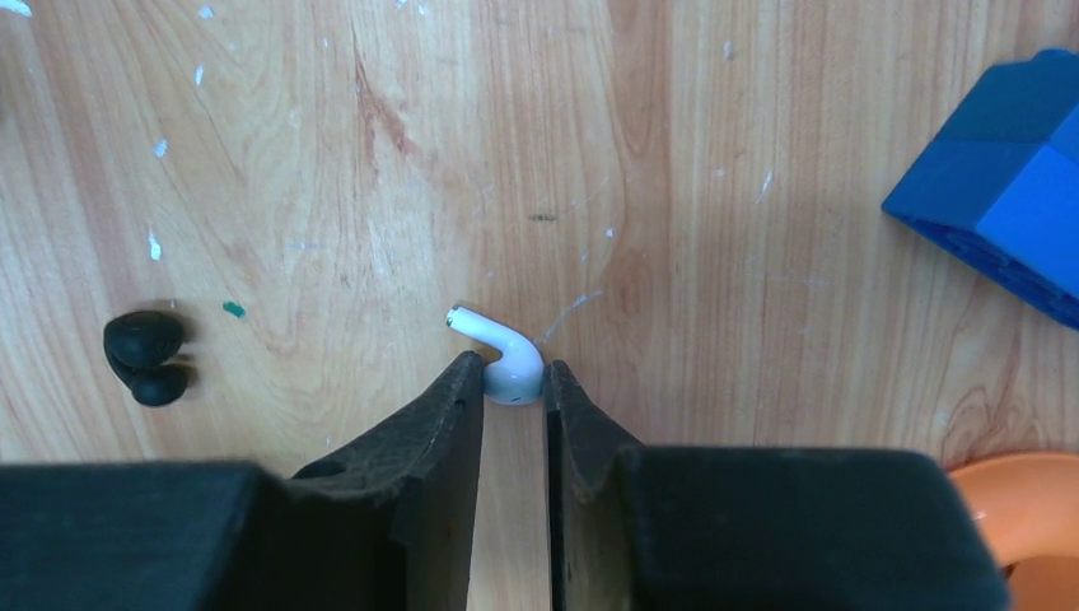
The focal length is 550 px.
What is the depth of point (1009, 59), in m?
0.12
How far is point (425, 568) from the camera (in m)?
0.08
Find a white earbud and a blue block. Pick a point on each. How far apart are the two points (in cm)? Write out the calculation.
White earbud: at (514, 372), depth: about 14.8 cm
Blue block: at (982, 196), depth: about 10.8 cm
Offset across the image: about 10.3 cm
Depth offset = 14.8 - 10.8 = 4.0 cm
Straight-line distance = sqrt(offset across the image^2 + depth offset^2) = sqrt(10.3^2 + 4.0^2) = 11.0 cm
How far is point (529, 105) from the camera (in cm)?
13.1
